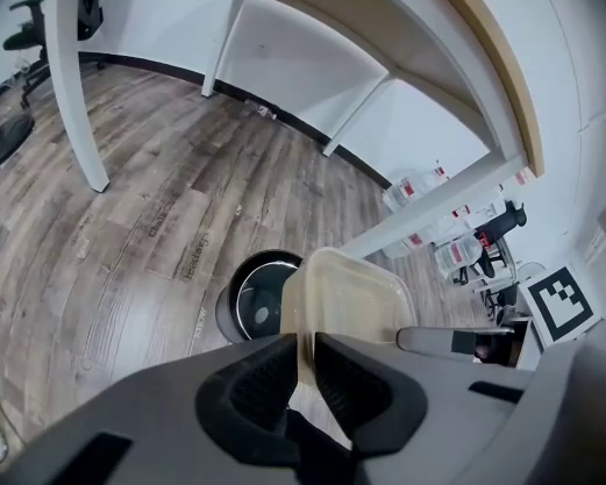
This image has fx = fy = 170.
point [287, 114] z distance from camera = 118 centimetres
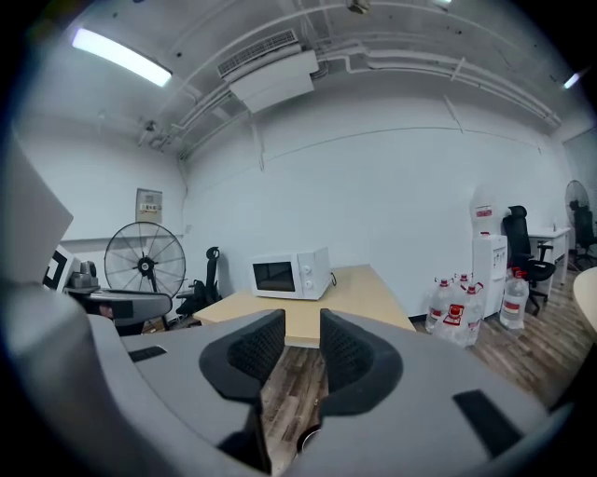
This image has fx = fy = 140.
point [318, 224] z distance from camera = 160 centimetres
